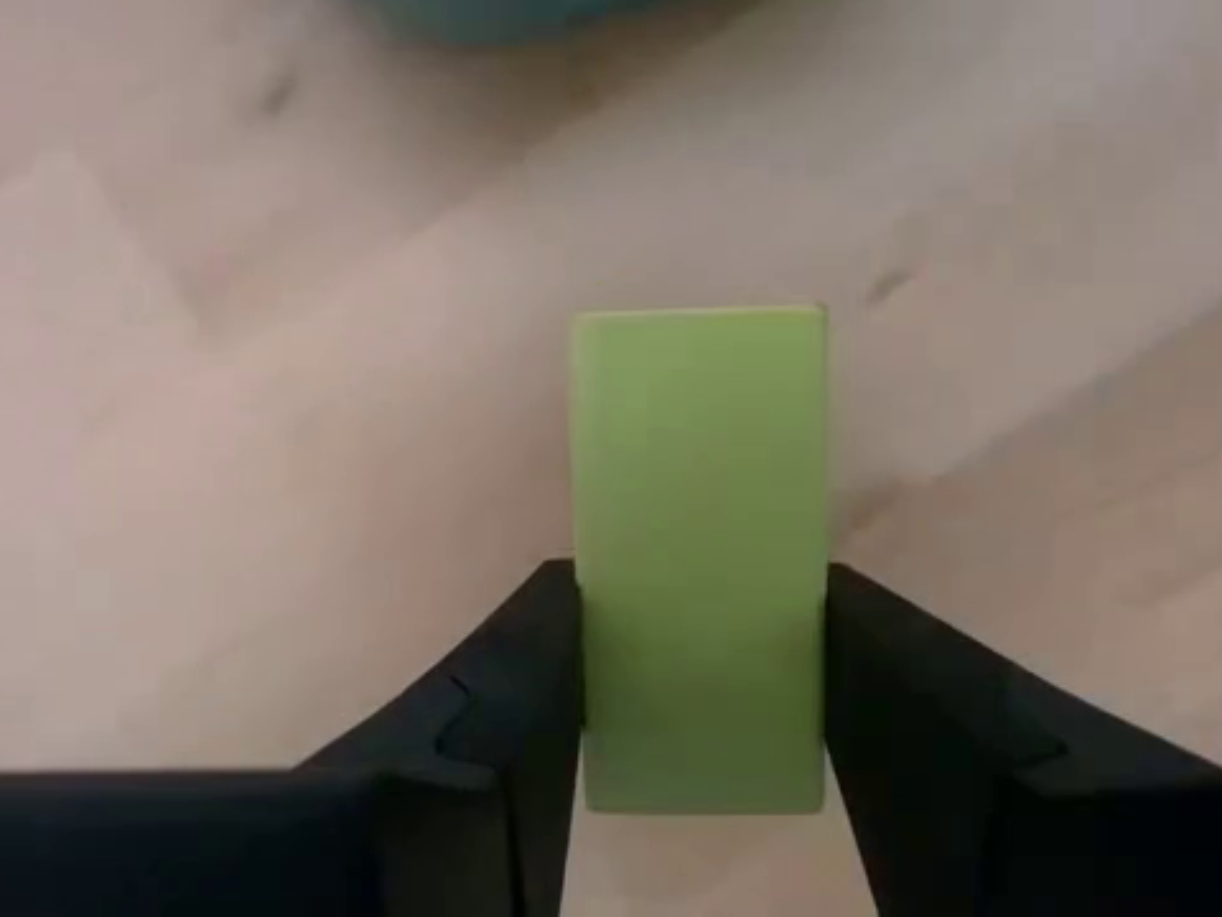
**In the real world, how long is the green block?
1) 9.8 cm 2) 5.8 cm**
2) 5.8 cm

